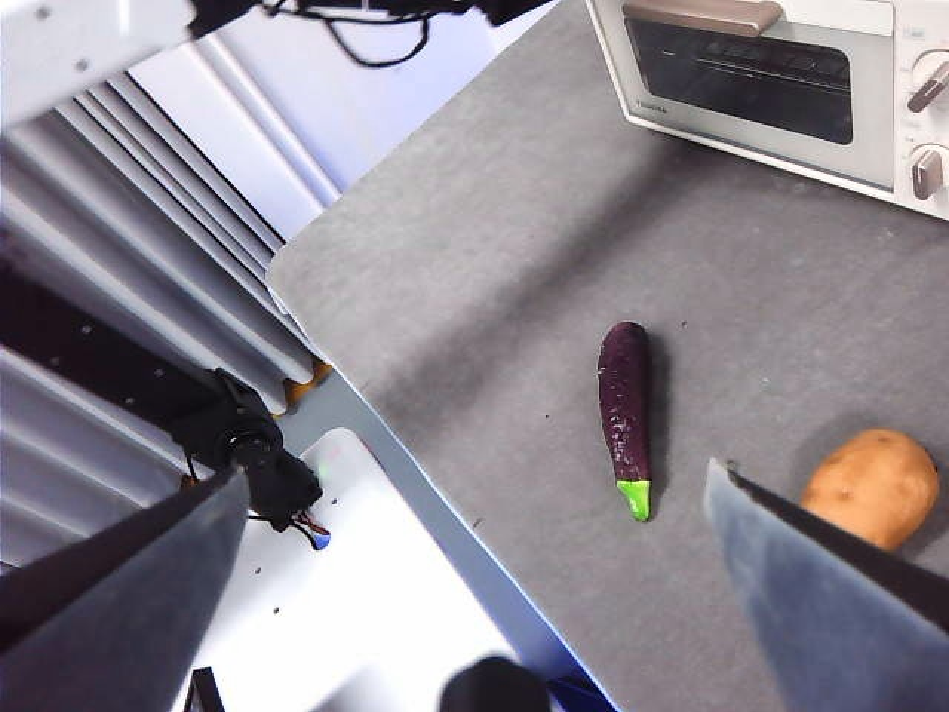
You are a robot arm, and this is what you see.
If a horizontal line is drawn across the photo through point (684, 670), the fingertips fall above it.
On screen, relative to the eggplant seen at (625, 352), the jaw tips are lower.
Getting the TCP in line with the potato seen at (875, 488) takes 8.9 inches to the right and 5.6 inches down.
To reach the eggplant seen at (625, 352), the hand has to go right.
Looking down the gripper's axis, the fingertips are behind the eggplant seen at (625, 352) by 15.4 inches.
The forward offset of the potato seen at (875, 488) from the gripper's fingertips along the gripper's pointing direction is 8.7 inches.
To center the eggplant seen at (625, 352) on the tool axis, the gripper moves 4.5 inches to the right and 4.8 inches down.
